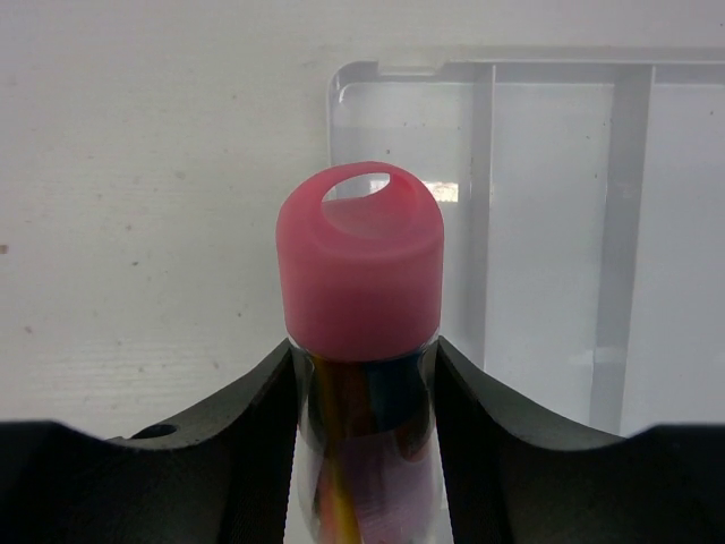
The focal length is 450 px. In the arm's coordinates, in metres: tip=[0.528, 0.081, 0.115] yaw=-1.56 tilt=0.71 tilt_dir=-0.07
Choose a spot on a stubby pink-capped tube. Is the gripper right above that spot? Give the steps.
Stubby pink-capped tube: pixel (360, 266)
Going straight down, the gripper lands at: (367, 332)
Gap right in the picture ≈ -0.004 m
Gap up in the picture ≈ 0.028 m
Picture right, in the arm's axes = (cos(yaw), sin(yaw)) = (cos(-1.56), sin(-1.56)) = (0.011, -1.000)
Picture up, in the arm's axes = (-sin(yaw), cos(yaw)) = (1.000, 0.011)
Move = gap right × picture right + gap up × picture up = -0.004 × (0.011, -1.000) + 0.028 × (1.000, 0.011) = (0.028, 0.004) m
New position = tip + move = (0.528, 0.081) + (0.028, 0.004) = (0.556, 0.085) m
Distance to move = √(0.028² + 0.004²) = 0.028 m
Lined up (within 0.02 m)? 0.028 ≥ 0.02, so no
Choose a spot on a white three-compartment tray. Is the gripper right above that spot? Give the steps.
White three-compartment tray: pixel (566, 217)
Going straight down, the gripper lands at: (367, 332)
Gap right in the picture ≈ 0.117 m
Gap up in the picture ≈ 0.035 m
Picture right, in the arm's axes = (cos(yaw), sin(yaw)) = (cos(-1.56), sin(-1.56)) = (0.011, -1.000)
Picture up, in the arm's axes = (-sin(yaw), cos(yaw)) = (1.000, 0.011)
Move = gap right × picture right + gap up × picture up = 0.117 × (0.011, -1.000) + 0.035 × (1.000, 0.011) = (0.036, -0.117) m
New position = tip + move = (0.528, 0.081) + (0.036, -0.117) = (0.564, -0.036) m
Distance to move = √(0.036² + (-0.117)²) = 0.122 m
Lined up (within 0.02 m)? 0.122 ≥ 0.02, so no
